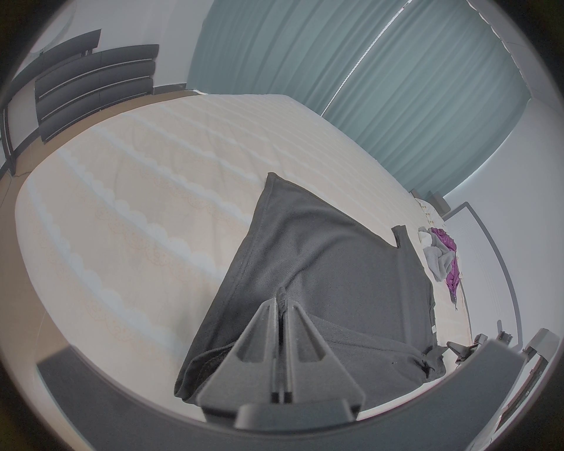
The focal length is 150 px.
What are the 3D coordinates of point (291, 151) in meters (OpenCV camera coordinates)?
(0.025, -0.187, 0.364)

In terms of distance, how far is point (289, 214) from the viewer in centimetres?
21.8

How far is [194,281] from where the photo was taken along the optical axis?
12.6 centimetres

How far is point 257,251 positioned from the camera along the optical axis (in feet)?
0.554

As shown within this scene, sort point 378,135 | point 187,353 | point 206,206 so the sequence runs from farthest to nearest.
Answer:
point 378,135 > point 206,206 > point 187,353

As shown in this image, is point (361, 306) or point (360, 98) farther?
point (360, 98)

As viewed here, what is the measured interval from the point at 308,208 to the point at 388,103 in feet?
5.078

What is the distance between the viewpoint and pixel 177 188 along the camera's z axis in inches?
6.57

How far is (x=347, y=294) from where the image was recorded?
0.197m

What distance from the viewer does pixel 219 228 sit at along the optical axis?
6.58 inches

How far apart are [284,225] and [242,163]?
0.139 m

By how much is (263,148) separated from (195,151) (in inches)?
5.83

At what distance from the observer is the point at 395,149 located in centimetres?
119.3

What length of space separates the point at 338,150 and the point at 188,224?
0.650 metres

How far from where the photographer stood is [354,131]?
121.5cm

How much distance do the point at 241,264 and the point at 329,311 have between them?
12.2 cm

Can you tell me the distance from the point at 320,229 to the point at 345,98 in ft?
4.817

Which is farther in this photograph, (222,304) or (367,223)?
(367,223)

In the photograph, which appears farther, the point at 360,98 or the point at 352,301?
the point at 360,98

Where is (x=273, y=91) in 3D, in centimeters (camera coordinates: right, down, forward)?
(-8.4, -127.9, 117.3)

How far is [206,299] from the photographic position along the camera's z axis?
123mm

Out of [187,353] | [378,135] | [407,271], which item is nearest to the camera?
[187,353]

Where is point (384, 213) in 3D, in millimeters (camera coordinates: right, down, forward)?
(343, -38, 449)
